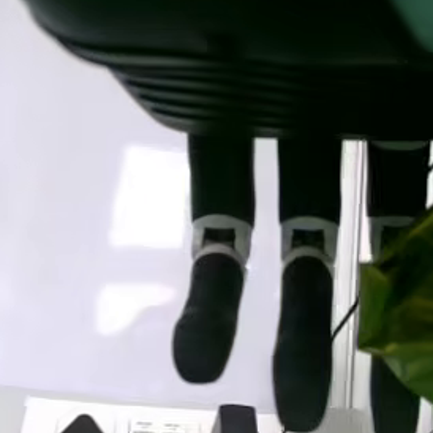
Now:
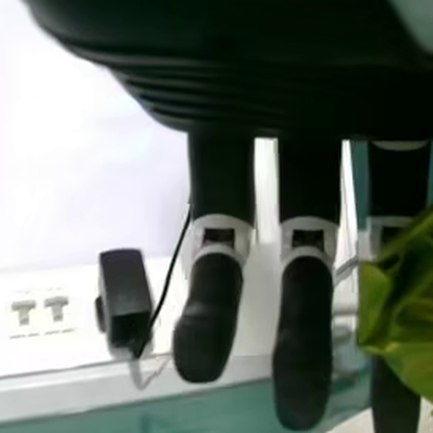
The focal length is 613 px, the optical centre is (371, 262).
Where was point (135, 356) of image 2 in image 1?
out of view
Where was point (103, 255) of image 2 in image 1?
[222, 407]
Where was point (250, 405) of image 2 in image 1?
out of view
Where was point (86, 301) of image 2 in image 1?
out of view
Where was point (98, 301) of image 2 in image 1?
out of view
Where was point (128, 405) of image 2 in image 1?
out of view
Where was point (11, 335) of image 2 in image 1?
out of view
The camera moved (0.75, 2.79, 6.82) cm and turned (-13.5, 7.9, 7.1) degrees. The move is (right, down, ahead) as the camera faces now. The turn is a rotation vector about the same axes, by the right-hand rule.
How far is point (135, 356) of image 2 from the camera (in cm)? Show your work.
Same point in image 1: out of view, so can't triangulate
Estimated depth ~ 37.2 cm
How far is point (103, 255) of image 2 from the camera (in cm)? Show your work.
Same point in image 1: (222, 407)
Lens distortion: too large to triangulate
Estimated depth ~ 37.7 cm
